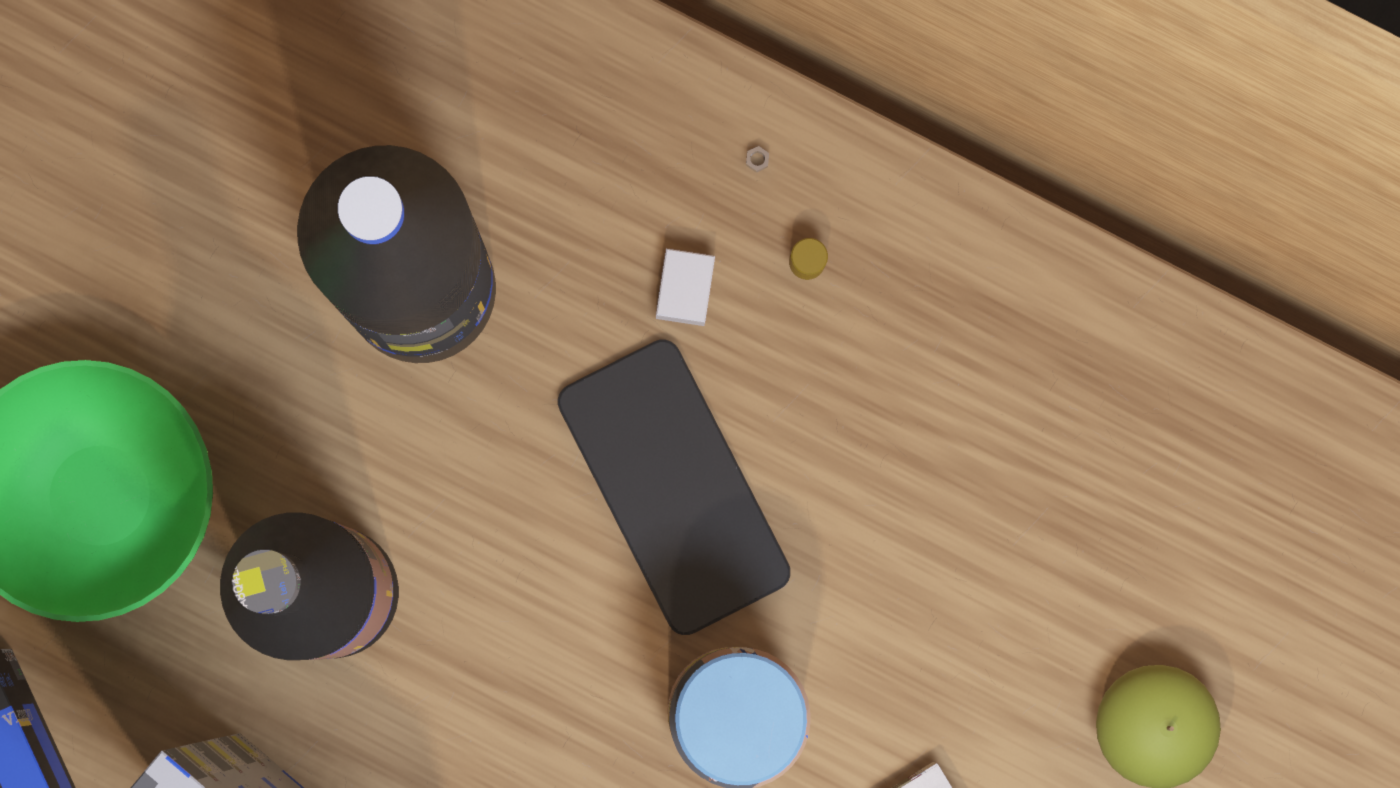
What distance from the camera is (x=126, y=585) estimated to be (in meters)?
1.634

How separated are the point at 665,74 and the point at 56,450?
1.364 ft

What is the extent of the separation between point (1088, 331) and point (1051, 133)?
0.129m

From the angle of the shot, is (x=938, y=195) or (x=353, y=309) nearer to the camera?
(x=353, y=309)

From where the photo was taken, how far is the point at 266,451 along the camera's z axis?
5.454 ft

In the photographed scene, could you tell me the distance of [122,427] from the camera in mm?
1655

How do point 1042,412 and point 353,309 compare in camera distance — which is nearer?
point 353,309

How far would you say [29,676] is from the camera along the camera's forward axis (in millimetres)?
1649

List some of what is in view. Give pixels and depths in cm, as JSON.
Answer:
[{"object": "nut", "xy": [761, 152], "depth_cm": 167.7}]

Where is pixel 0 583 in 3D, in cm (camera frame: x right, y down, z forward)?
(-39.1, 10.6, 160.4)

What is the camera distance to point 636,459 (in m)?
1.658

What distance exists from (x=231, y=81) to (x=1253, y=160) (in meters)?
0.602

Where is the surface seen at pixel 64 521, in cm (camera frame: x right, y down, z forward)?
(-36.6, 7.3, 165.3)

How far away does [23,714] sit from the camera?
62.96 inches

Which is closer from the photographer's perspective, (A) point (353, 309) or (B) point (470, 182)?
(A) point (353, 309)

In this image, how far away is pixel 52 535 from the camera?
1.651 meters

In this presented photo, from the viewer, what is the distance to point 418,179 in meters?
1.415

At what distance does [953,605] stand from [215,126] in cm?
51.3
